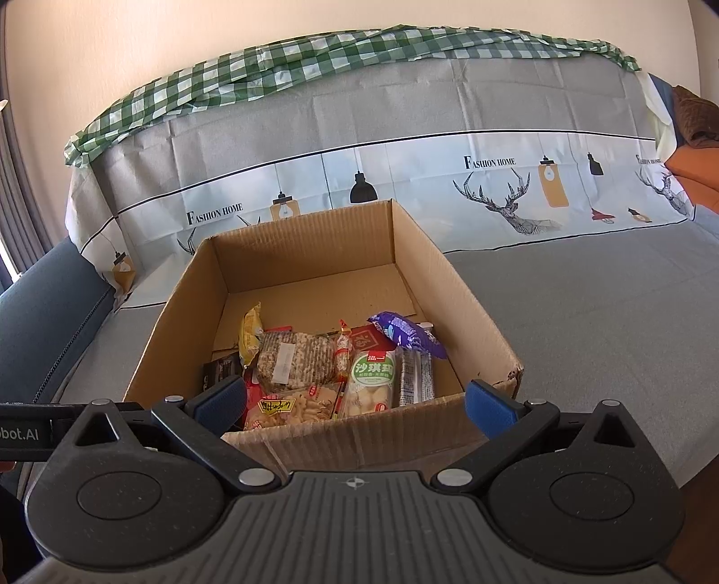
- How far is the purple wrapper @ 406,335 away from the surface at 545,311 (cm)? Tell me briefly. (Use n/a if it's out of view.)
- Estimated: 23.3cm.
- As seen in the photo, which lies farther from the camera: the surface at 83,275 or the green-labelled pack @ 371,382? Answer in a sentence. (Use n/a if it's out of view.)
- The surface at 83,275 sits farther back.
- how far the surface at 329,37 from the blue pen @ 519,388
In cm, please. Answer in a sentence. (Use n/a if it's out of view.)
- n/a
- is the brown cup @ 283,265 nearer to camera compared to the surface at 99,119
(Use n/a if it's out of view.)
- n/a
